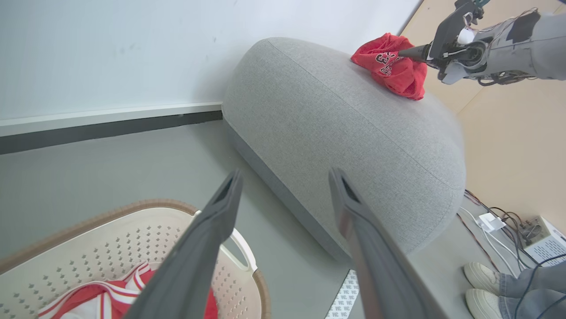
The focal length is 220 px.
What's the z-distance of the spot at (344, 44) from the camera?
94 centimeters
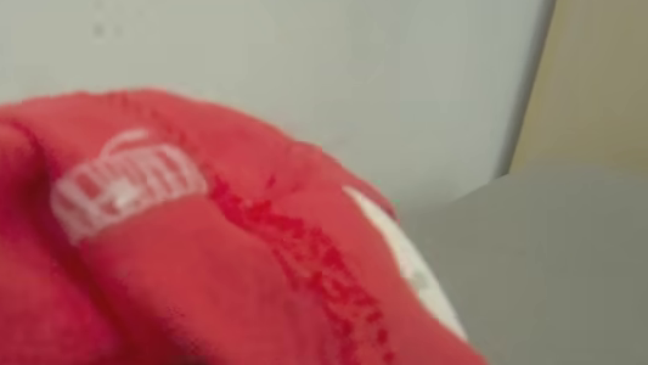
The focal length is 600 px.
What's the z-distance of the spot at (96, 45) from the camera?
47 centimeters
